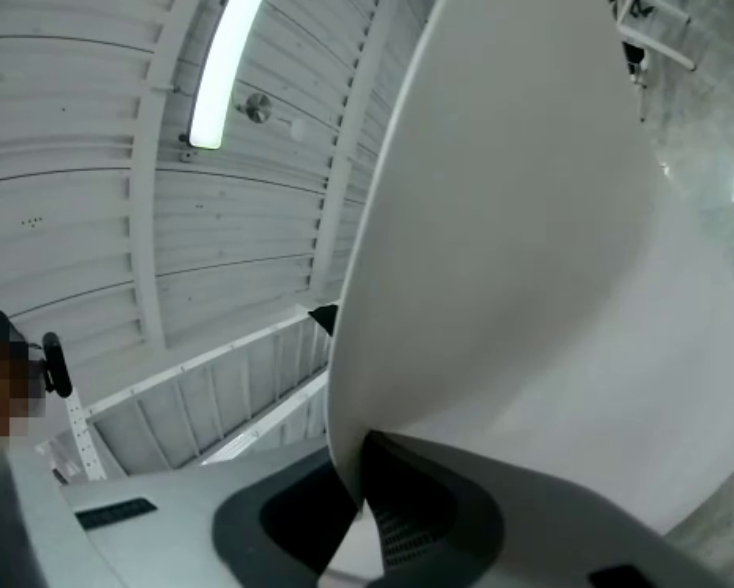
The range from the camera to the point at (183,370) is 76.3 centimeters.
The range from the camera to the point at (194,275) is 174.2 centimeters.
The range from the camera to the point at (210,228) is 173.0 centimeters.
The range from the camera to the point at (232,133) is 153.8 centimeters.
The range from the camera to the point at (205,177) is 152.7 centimeters.
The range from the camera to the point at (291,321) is 130.6 centimeters.
